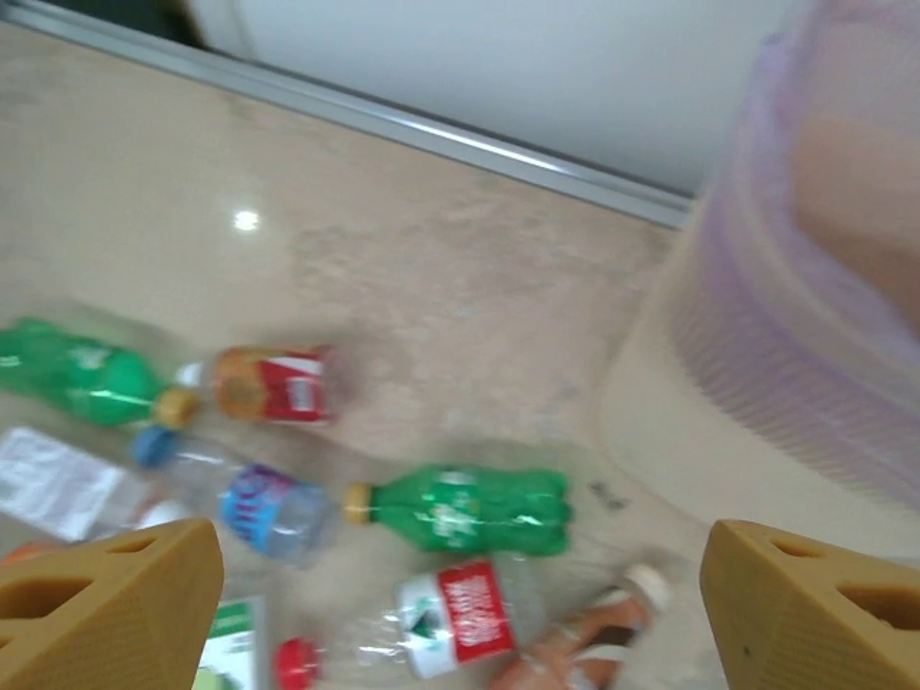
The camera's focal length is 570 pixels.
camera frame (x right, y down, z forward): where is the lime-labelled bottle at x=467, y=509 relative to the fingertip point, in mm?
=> 7, 79, 287
